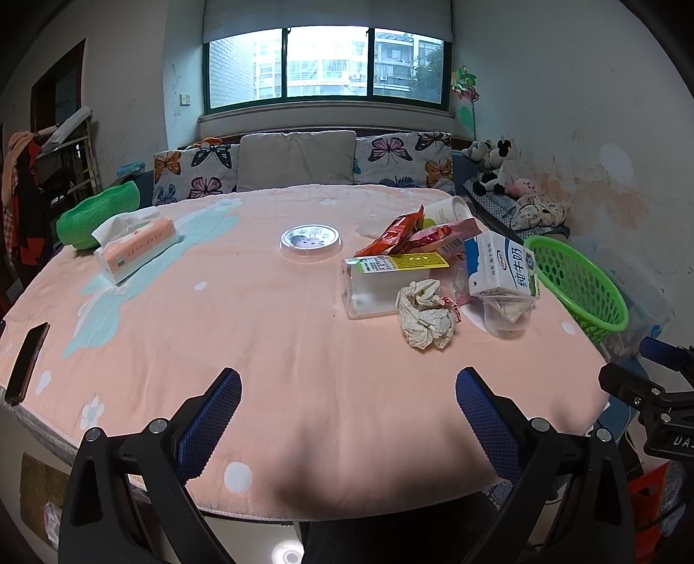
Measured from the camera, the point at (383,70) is 157 cm away.
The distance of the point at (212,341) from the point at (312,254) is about 18 cm.
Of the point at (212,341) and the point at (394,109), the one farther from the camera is the point at (394,109).
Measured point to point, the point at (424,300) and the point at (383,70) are 227 cm apart.
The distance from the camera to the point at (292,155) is 114 cm.
